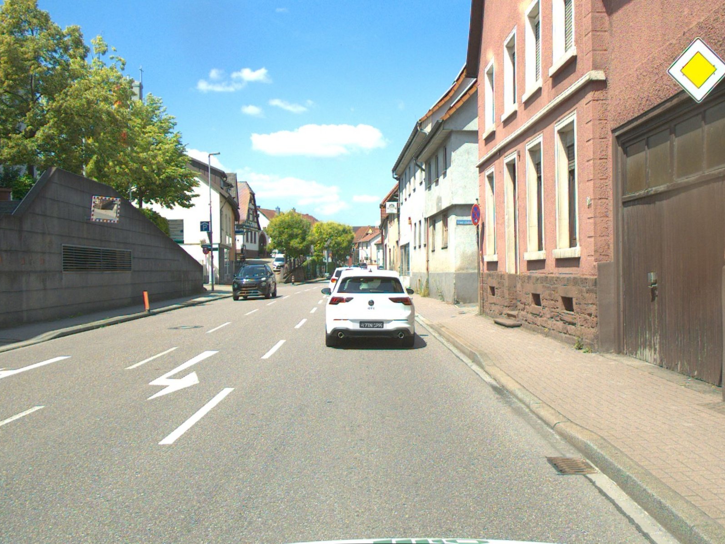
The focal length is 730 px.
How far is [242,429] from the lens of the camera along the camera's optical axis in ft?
22.8

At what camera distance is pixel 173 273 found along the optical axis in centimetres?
3610

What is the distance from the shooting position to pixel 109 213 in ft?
79.2

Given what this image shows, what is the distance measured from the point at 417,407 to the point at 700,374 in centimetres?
343

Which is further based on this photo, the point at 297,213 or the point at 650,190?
the point at 297,213

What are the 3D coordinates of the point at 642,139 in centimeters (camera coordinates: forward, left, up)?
(1019, -397, 179)

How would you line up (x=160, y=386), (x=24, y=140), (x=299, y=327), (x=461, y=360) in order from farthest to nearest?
(x=24, y=140)
(x=299, y=327)
(x=461, y=360)
(x=160, y=386)

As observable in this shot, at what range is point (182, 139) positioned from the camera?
42.7 metres

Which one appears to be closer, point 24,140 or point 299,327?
point 299,327

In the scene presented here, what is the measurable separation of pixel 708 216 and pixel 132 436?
21.5 ft

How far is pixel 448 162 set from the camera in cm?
2591

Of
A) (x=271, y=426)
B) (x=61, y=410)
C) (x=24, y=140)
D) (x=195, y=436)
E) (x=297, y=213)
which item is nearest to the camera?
(x=195, y=436)

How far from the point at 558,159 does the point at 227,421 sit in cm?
825

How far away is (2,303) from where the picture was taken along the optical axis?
18.5 metres

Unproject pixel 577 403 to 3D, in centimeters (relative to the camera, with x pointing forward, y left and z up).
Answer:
(765, -228, -132)

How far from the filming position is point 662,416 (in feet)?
21.7

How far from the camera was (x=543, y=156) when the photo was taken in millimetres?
14029

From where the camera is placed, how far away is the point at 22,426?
737 centimetres

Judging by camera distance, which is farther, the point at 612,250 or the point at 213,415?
the point at 612,250

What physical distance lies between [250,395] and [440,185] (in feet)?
66.4

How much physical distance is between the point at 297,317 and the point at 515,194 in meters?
7.97

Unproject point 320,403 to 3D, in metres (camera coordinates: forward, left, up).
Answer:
(8.38, 0.48, -1.43)

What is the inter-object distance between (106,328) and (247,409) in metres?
13.4
